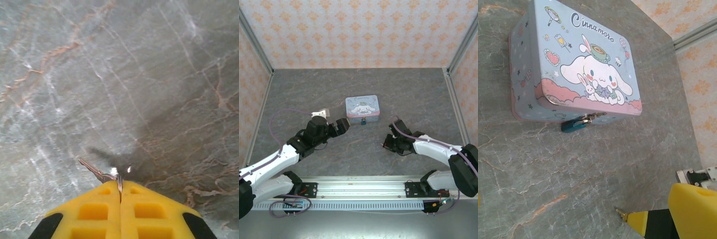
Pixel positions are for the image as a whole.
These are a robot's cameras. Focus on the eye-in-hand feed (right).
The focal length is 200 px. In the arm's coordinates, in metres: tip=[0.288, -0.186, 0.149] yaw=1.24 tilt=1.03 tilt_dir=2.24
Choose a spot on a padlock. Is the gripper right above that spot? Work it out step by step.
Padlock: pixel (574, 125)
Spot straight below the gripper: (480, 192)
Error right in the image: about 0.099 m
Error up in the image: about 0.083 m
Image right, in the arm's axes = (cos(yaw), sin(yaw)) = (cos(1.24), sin(1.24)) = (0.325, 0.946)
Image up, in the arm's axes = (-sin(yaw), cos(yaw)) = (-0.946, 0.325)
Move = error right * image right + error up * image up = 0.099 * (0.325, 0.946) + 0.083 * (-0.946, 0.325) = (-0.046, 0.121) m
Target = tip + move = (0.288, -0.186) + (-0.046, 0.121) = (0.242, -0.065) m
Distance to move = sqrt((-0.046)^2 + 0.121^2) = 0.129 m
Lined up (within 0.02 m)? 0.129 >= 0.02, so no
